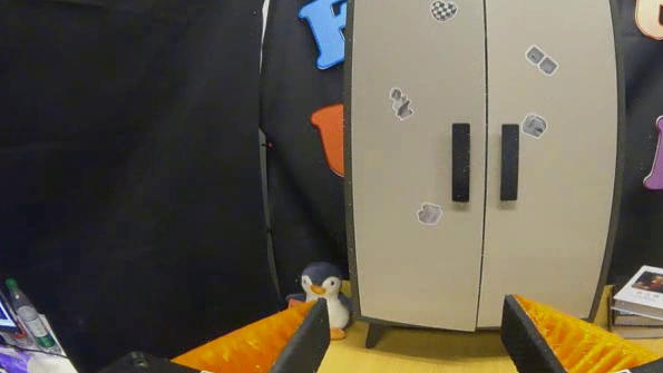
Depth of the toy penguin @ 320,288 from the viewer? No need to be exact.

about 87 cm

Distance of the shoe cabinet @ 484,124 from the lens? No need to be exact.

about 51 cm

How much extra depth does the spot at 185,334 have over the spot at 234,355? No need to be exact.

about 94 cm

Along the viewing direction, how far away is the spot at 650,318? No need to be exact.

about 52 cm

